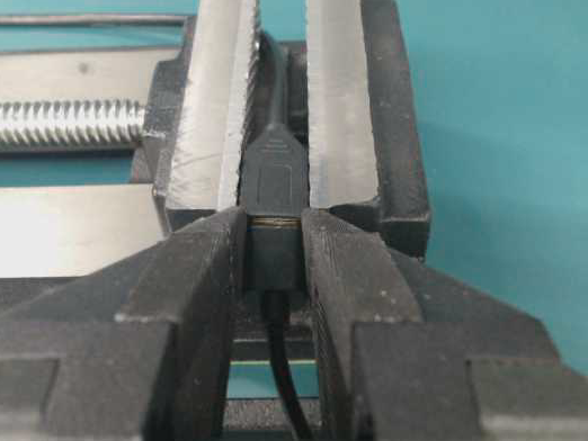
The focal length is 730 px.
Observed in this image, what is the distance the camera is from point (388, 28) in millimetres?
256

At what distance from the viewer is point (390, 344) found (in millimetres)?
86

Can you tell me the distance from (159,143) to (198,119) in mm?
17

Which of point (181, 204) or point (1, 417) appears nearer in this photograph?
point (1, 417)

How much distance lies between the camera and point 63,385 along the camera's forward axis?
76mm

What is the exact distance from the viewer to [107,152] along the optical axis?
29.0 cm

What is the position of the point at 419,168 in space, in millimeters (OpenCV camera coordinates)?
(35, -15, 206)

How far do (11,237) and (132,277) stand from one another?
0.133 meters

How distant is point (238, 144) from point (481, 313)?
0.121 meters

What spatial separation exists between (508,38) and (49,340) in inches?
12.40

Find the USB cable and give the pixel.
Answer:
(273, 258)

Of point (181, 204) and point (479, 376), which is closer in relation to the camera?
point (479, 376)

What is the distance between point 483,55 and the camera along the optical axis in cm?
34.4

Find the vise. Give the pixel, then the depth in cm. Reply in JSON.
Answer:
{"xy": [341, 91], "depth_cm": 21.8}

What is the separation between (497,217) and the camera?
266 millimetres

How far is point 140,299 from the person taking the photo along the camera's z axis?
0.097 m

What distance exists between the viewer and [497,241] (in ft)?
0.845

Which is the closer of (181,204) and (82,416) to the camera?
(82,416)

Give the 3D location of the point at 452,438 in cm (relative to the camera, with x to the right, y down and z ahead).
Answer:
(1.5, 2.1, 7.0)
